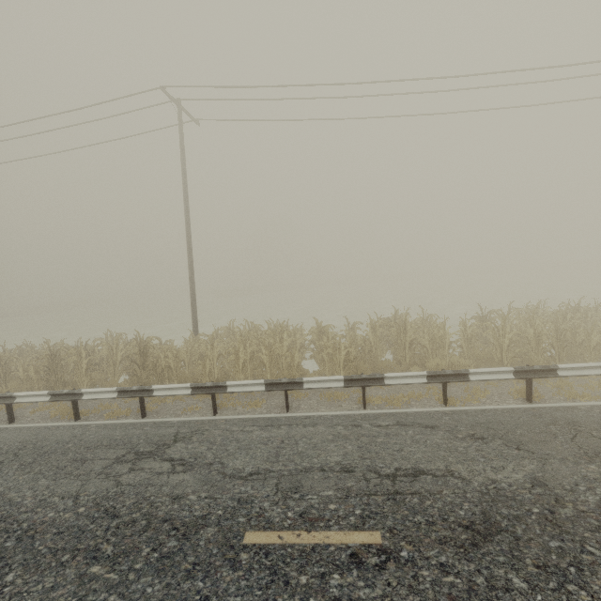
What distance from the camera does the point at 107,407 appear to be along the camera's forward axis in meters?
9.20

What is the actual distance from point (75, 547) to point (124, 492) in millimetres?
1016

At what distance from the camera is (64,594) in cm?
340

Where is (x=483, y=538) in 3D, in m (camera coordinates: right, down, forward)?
(2.22, 2.89, 3.65)

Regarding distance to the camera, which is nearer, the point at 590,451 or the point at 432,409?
the point at 590,451

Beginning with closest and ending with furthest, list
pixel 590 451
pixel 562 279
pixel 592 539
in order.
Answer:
1. pixel 592 539
2. pixel 590 451
3. pixel 562 279

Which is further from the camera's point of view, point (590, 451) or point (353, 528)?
point (590, 451)

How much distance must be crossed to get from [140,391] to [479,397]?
9031 mm

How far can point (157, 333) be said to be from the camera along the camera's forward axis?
26.2 m

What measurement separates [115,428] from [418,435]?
23.4 ft

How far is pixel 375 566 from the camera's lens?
3426mm

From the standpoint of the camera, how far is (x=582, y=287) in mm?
31500

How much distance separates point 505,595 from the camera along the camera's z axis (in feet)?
9.94

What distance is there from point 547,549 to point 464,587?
3.85 ft

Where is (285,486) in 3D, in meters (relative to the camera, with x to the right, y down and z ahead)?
(-0.25, 3.00, 4.83)

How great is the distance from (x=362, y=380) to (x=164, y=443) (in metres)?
4.75

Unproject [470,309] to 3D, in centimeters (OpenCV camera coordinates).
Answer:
(1376, 72, 2427)

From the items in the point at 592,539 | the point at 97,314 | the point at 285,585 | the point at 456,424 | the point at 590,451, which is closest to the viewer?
the point at 285,585

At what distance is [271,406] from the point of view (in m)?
8.47

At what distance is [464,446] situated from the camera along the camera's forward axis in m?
5.54

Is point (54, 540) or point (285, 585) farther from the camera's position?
point (54, 540)
